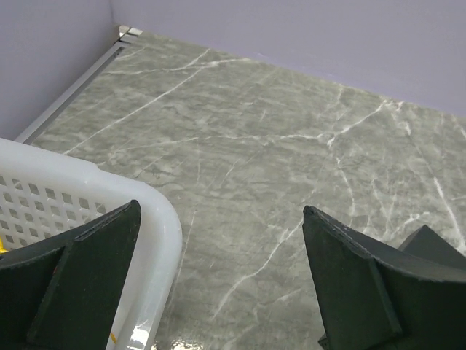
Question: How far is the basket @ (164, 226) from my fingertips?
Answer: 1.2 in.

